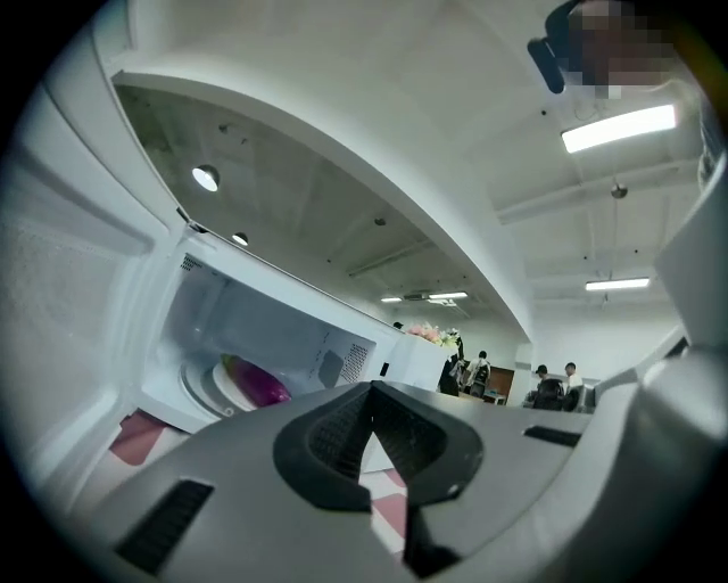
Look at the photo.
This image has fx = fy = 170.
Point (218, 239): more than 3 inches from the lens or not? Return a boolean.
true
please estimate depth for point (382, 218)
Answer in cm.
297.0
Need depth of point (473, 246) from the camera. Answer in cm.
177.6
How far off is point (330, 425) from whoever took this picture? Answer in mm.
71
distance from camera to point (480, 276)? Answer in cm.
196.1
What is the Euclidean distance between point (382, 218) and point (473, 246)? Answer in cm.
173.7
